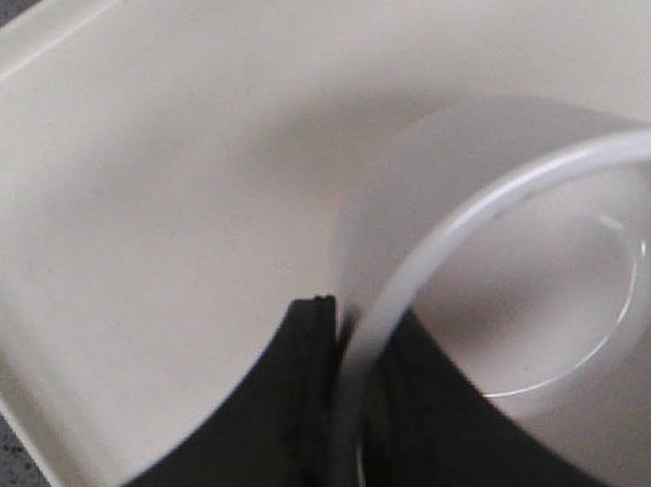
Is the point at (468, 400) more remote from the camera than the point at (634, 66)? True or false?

false

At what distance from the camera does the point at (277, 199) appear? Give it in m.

approximately 0.241 m

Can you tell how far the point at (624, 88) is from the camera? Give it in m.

approximately 0.240 m

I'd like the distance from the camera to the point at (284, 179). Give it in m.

approximately 0.241 m

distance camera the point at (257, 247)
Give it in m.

approximately 0.241 m

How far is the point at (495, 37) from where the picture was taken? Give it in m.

approximately 0.240 m

